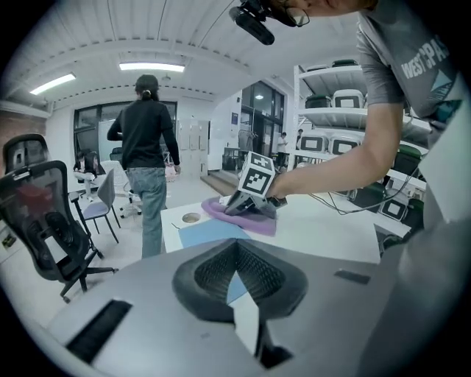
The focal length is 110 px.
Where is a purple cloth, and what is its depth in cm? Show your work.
Pixel: (255, 223)
Opposite edges: (203, 202), (275, 230)
Apparent size = √((275 - 203)² + (230 - 202)²) = 77 px
Real size ≈ 23.7 cm
Distance = focal length × real size / apparent size = 110 × 23.7 / 77 = 33.9 cm
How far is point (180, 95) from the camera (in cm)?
269.9
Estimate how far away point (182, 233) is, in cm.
25.3
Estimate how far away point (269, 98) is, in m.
5.16
